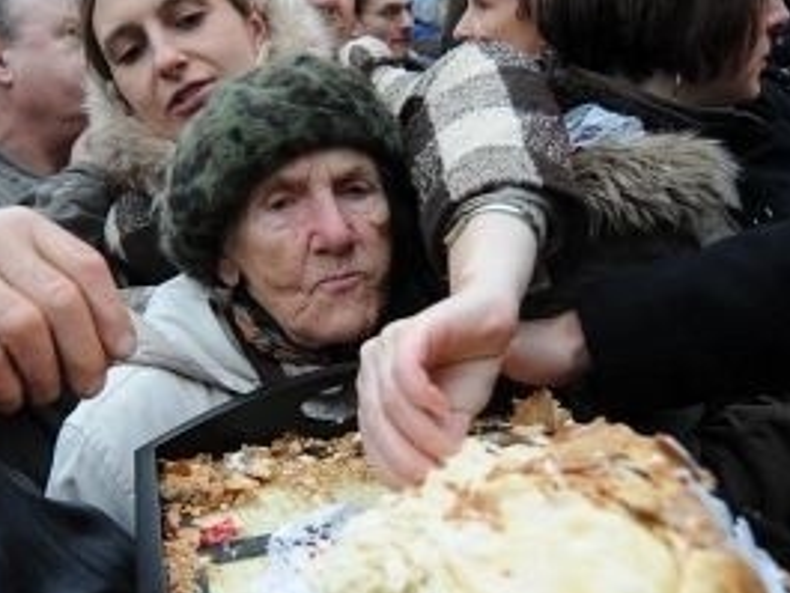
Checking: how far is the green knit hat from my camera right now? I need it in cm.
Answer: 73
